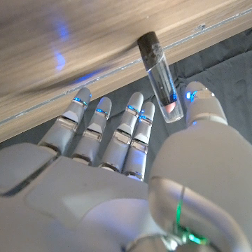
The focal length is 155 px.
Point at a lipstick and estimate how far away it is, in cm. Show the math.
Location: (160, 83)
Opposite edges: (150, 80), (170, 74)
Size in pixels = √((170 − 150)² + (80 − 74)²) = 21 px
Real size ≈ 1.9 cm
Depth = focal length × real size / size in pixels = 155 × 1.9 / 21 = 14.0 cm
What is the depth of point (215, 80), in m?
0.63
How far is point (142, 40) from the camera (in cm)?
13.7
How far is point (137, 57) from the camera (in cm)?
20.8
